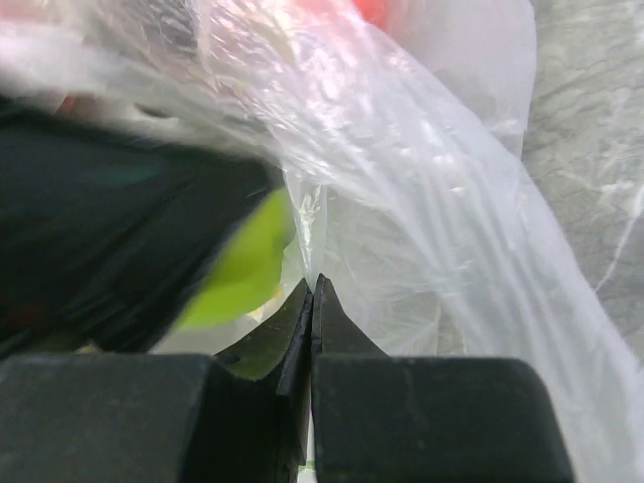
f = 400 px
Question: Give the depth of point x=352, y=16 relative to the camera.
1) 19.5 cm
2) 81.1 cm
3) 39.8 cm
4) 9.6 cm
Answer: 1

Question: What's the distance to point x=319, y=60 from the camera position?
1) 19.7 cm
2) 31.5 cm
Answer: 1

Question: Which is nearest the camera out of point x=279, y=98 and point x=234, y=363?
1) point x=234, y=363
2) point x=279, y=98
Answer: 1

Question: I need to know which of point x=335, y=190 and point x=269, y=186 is farther from the camera.
1) point x=269, y=186
2) point x=335, y=190
Answer: 2

Question: what depth is point x=618, y=329 at
1) 19.4 cm
2) 12.2 cm
3) 7.6 cm
Answer: 1

Question: What's the length of the vector from point x=335, y=190 to point x=319, y=60?
1) 6.5 cm
2) 4.3 cm
Answer: 1

Question: Measure point x=234, y=363 to point x=618, y=329, straight line.
1) 11.7 cm
2) 20.2 cm
Answer: 2

